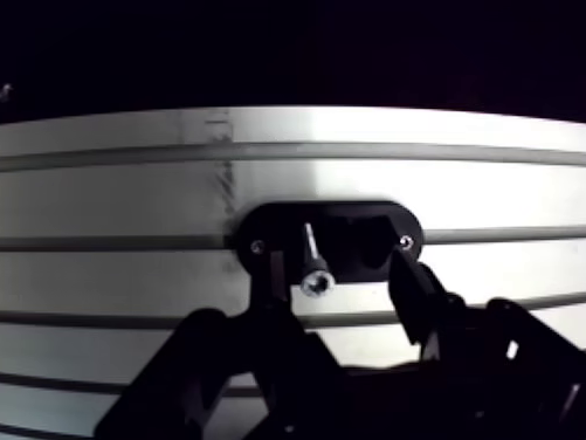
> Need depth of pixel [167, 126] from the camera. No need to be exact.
Estimated at 23 centimetres.
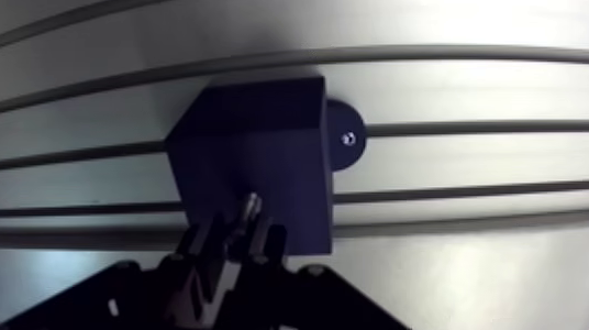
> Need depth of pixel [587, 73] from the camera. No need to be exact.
Estimated at 22 centimetres.
